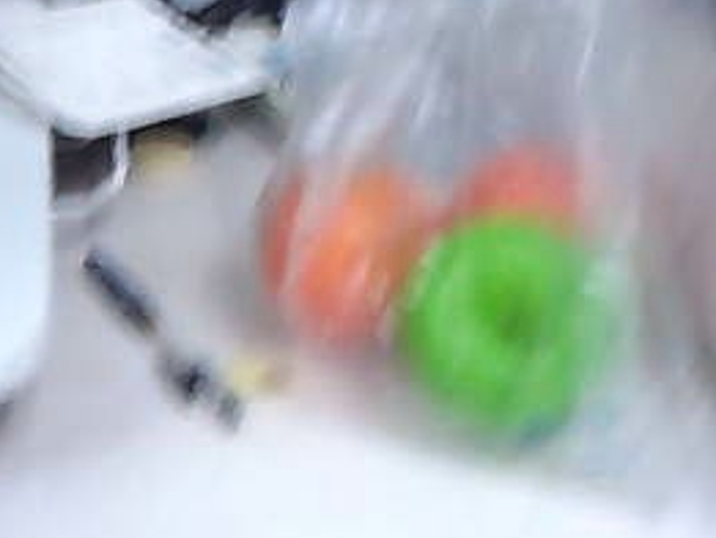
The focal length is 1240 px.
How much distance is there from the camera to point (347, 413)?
0.475m

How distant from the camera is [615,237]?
0.408m

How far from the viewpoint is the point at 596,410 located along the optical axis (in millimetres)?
428

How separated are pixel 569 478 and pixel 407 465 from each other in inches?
2.24

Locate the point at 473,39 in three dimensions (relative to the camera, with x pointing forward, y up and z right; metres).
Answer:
(0.421, 0.078, 0.039)

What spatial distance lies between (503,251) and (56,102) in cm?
24.5

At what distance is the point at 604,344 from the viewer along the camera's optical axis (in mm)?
422

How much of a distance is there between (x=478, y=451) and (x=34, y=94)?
268 mm

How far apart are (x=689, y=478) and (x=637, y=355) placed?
0.173ft

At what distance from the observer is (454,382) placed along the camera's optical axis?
0.432 meters

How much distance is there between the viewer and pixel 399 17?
16.74 inches

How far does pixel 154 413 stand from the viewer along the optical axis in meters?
0.466

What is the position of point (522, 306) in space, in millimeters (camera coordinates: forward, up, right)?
(431, -13, 57)

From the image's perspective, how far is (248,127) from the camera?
0.722m

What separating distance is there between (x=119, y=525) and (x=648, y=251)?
19.6 centimetres

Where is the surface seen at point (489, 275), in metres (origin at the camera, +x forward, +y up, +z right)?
(0.436, -0.002, 0.046)

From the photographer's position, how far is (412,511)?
1.401 feet

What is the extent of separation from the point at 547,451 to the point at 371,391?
0.245 ft
